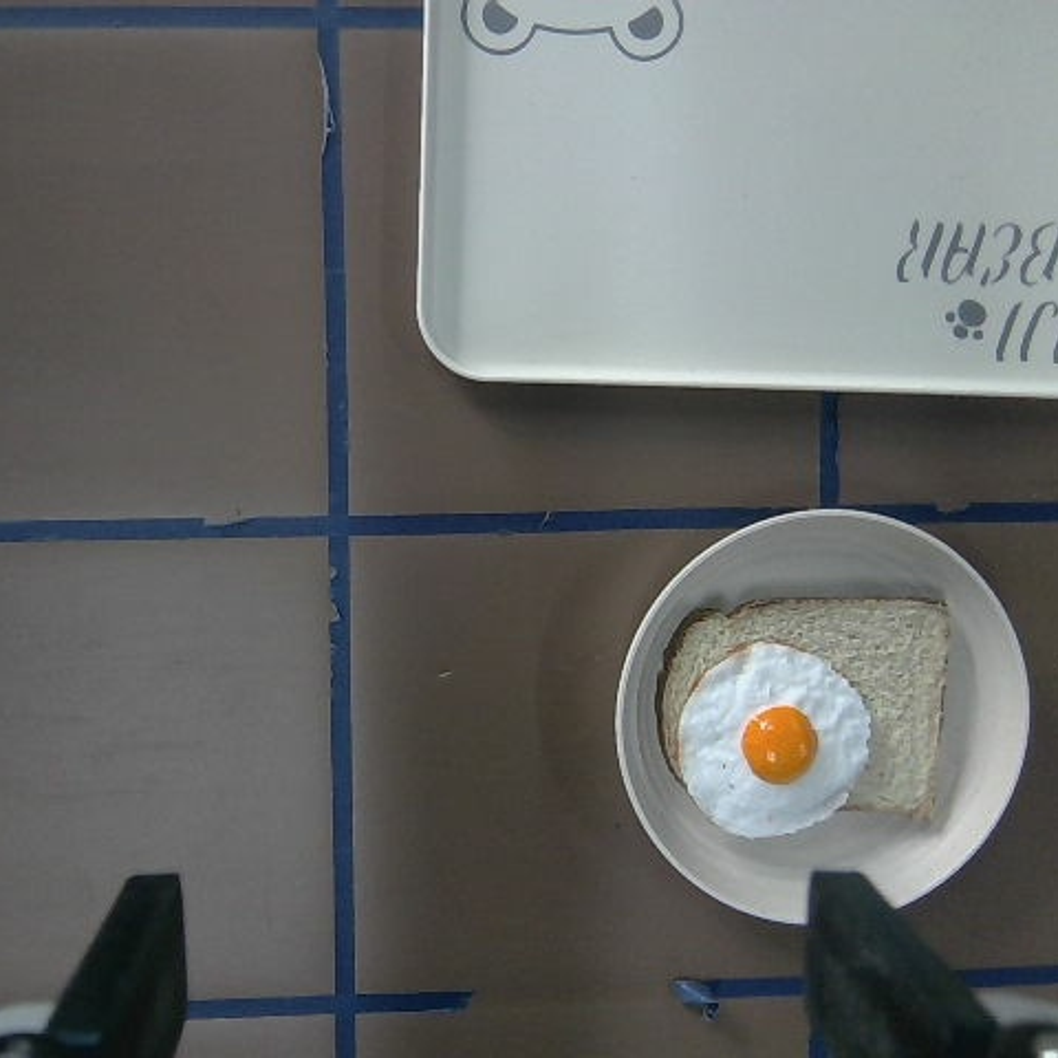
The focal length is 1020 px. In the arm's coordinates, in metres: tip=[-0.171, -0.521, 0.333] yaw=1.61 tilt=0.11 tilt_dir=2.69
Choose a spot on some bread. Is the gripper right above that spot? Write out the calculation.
Bread: pixel (889, 644)
Spot straight below the gripper: (404, 637)
Offset right in the picture ~ 0.232 m
Offset up in the picture ~ -0.007 m
Picture right, in the arm's axes = (cos(yaw), sin(yaw)) = (cos(1.61), sin(1.61)) = (-0.039, 0.999)
Picture up, in the arm's axes = (-sin(yaw), cos(yaw)) = (-0.999, -0.039)
Move = offset right * picture right + offset up * picture up = 0.232 * (-0.039, 0.999) + (-0.007) * (-0.999, -0.039) = (-0.002, 0.232) m
Goal = tip + move = (-0.171, -0.521) + (-0.002, 0.232) = (-0.173, -0.289) m
Distance to move = sqrt((-0.002)**2 + 0.232**2) = 0.232 m
Lined up (within 0.02 m)? 0.232 >= 0.02, so no
